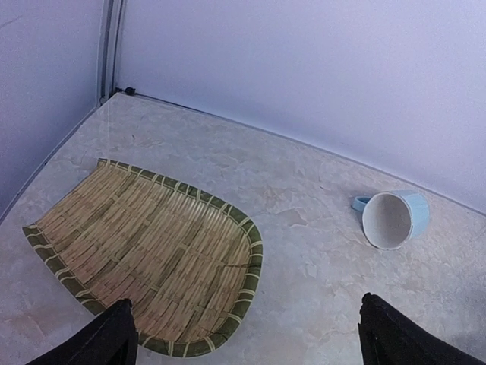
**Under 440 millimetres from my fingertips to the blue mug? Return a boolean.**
true

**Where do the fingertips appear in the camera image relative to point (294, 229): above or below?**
below

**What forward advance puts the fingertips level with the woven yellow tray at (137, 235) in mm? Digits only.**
140

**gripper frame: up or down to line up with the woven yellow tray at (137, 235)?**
down

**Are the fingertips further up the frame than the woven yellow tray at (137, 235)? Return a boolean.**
false

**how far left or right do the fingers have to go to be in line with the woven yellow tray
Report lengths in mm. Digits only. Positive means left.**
106

